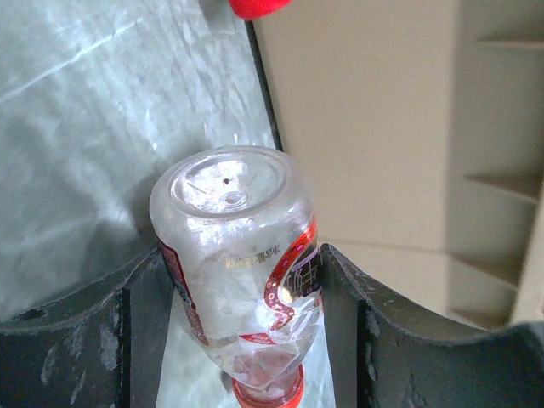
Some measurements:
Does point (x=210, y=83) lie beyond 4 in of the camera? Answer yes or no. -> yes
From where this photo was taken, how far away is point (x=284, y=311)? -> 5.3 in
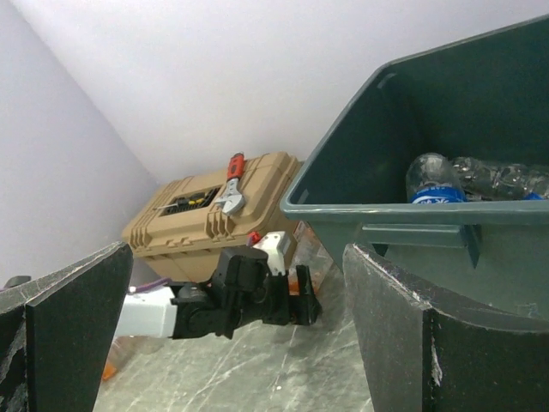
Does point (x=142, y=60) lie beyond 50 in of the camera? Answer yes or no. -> no
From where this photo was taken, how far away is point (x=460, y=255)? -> 11.6 in
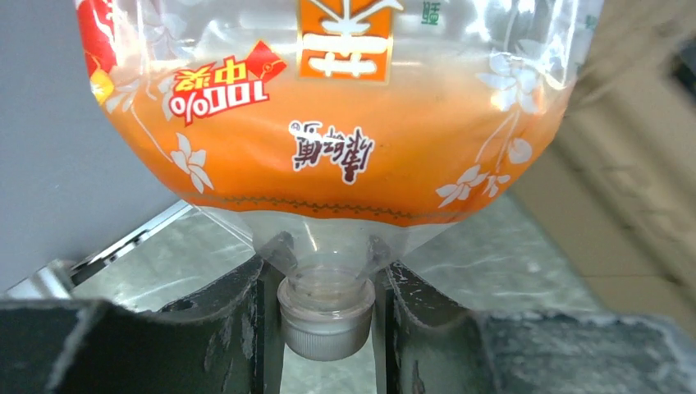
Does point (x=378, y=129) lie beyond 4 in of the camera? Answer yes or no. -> no
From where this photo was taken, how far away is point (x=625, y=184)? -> 11.8 in
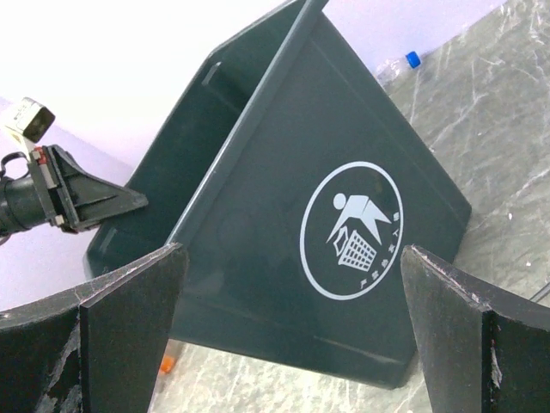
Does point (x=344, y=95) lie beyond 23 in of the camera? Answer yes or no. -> no
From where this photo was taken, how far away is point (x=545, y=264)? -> 14.8 in
